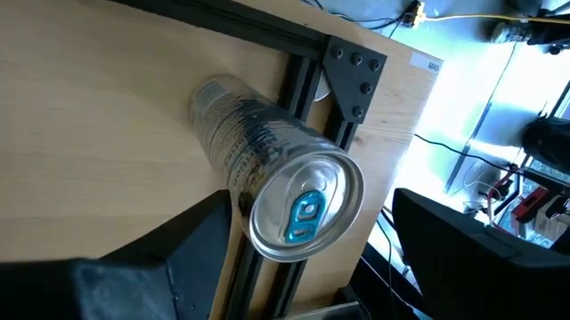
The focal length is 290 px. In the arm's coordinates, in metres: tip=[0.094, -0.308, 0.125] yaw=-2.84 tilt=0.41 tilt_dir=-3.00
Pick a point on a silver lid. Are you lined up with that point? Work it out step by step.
Silver lid: at (321, 173)
Where the gripper would land: (305, 200)
Offset right in the image ≈ 0.009 m
Offset up in the image ≈ 0.008 m
Image right, in the arm's axes = (cos(yaw), sin(yaw)) = (cos(-2.84), sin(-2.84)) = (-0.955, -0.297)
Image up, in the arm's axes = (-sin(yaw), cos(yaw)) = (0.297, -0.955)
Move = offset right × image right + offset up × image up = 0.009 × (-0.955, -0.297) + 0.008 × (0.297, -0.955) = (-0.006, -0.010) m
Target = tip + move = (0.094, -0.308) + (-0.006, -0.010) = (0.088, -0.318) m
Distance to move = √((-0.006)² + (-0.010)²) = 0.012 m
Lined up (within 0.02 m)? 0.012 < 0.02, so yes
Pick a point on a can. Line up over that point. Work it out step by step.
Can: at (283, 169)
Where the gripper would land: (305, 200)
Offset right in the image ≈ -0.009 m
Offset up in the image ≈ 0.014 m
Image right, in the arm's axes = (cos(yaw), sin(yaw)) = (cos(-2.84), sin(-2.84)) = (-0.955, -0.297)
Image up, in the arm's axes = (-sin(yaw), cos(yaw)) = (0.297, -0.955)
Move = offset right × image right + offset up × image up = -0.009 × (-0.955, -0.297) + 0.014 × (0.297, -0.955) = (0.013, -0.011) m
Target = tip + move = (0.094, -0.308) + (0.013, -0.011) = (0.107, -0.319) m
Distance to move = √(0.013² + (-0.011)²) = 0.017 m
Already lined up (within 0.02 m)? 0.017 < 0.02, so yes
